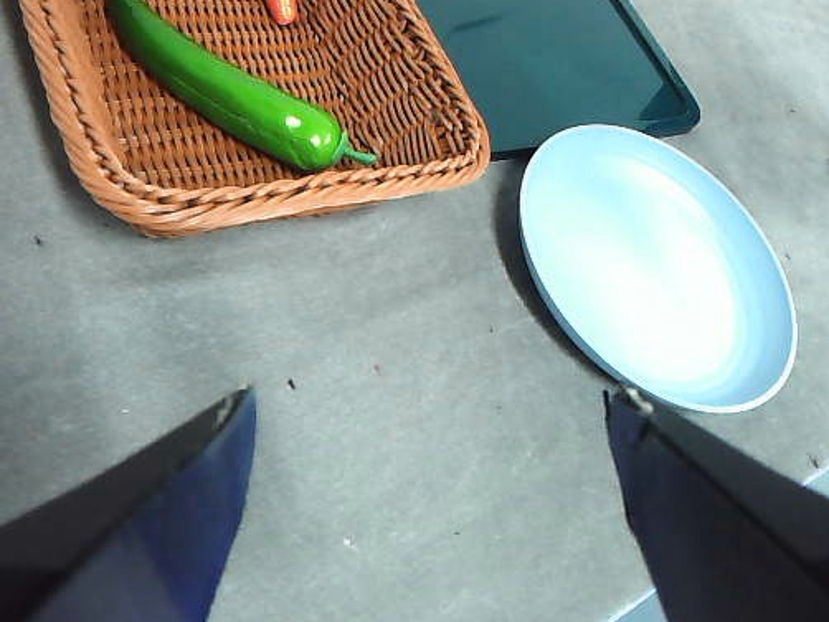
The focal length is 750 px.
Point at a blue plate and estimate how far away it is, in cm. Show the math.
Pixel: (719, 358)
Edge pixels: (536, 152), (776, 391)
Size in pixels = sqrt((776 - 536)^2 + (391 - 152)^2) = 339 px
Physical size: about 19.4 cm
Depth = focal length * physical size / size in pixels = 750 * 19.4 / 339 = 42.9 cm
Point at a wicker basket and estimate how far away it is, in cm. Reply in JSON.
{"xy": [76, 111], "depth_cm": 28.6}
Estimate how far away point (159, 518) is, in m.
0.093
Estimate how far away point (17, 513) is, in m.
0.264
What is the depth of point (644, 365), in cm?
43.3
